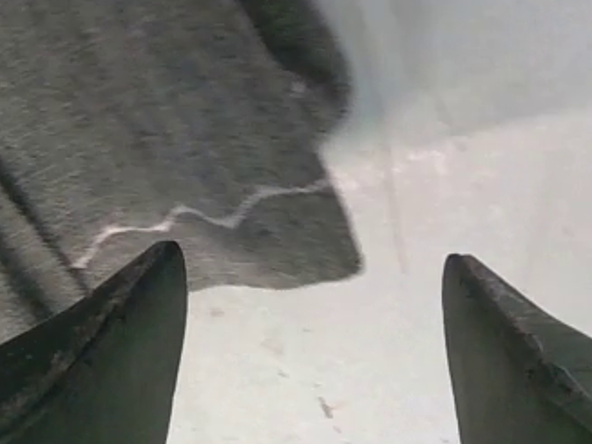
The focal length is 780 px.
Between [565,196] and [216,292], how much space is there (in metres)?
0.088

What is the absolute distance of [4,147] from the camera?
176mm

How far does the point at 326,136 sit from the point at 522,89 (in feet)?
0.146

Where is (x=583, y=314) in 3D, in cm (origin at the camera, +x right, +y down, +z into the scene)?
(7.4, 2.4, 20.0)

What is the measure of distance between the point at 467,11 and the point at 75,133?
3.52 inches

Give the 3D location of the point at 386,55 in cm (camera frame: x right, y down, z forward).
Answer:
(1.9, -3.6, 16.5)

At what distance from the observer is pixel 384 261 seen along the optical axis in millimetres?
191

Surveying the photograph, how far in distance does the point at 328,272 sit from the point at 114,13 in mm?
78

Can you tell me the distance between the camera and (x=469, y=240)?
188 millimetres

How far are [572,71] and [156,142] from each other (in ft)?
0.306

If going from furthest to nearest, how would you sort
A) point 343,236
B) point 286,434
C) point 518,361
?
point 286,434 > point 343,236 > point 518,361

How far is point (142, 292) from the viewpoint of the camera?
4.86 inches

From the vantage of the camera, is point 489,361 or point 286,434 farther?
point 286,434

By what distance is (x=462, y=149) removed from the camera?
17.6 cm

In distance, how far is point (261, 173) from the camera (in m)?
0.175

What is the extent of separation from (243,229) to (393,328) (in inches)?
1.93

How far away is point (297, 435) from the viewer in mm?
218

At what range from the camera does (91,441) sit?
0.098m

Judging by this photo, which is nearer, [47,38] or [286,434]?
[47,38]

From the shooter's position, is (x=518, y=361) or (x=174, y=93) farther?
(x=174, y=93)

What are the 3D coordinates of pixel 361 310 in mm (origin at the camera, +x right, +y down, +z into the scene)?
(17, 22, 198)

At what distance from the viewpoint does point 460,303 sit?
130 millimetres

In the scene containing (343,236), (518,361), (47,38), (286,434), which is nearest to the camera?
(518,361)
